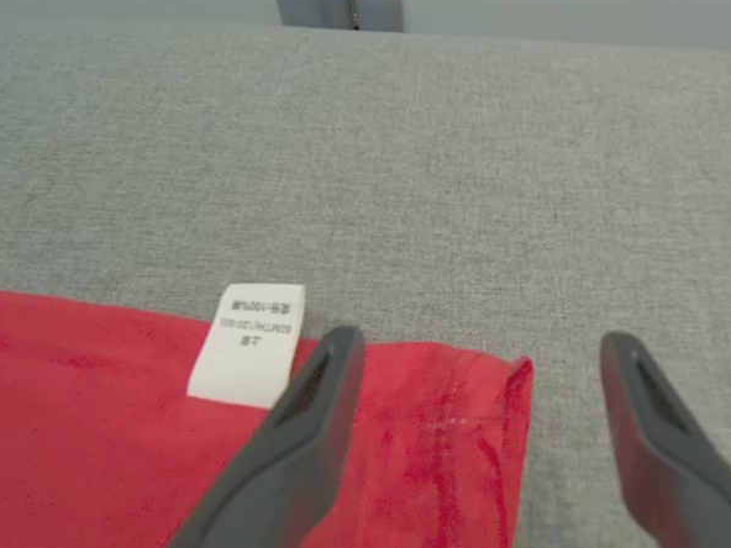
Prompt: What depth would a depth sensor at the camera report for the white care label at (248, 346)? Tell me briefly.
Response: Estimated at 15.8 cm.

Prompt: How much farther from the camera is the point at (373, 261) than the red hem at (455, 457)? Answer in a sentence.
Response: My estimate is 4.9 cm.

Prompt: Estimate the camera's range to the point at (647, 235). Tell me briefly.
Response: Somewhere near 18.2 cm.

Prompt: Length of the straight line joining the red hem at (455, 457) and the white care label at (248, 346)? Answer in a sentence.
Response: I'd say 5.9 cm.

Prompt: Please estimate how far the point at (647, 235) lies from the point at (373, 261). Tell me briefly.
Response: About 8.7 cm apart.

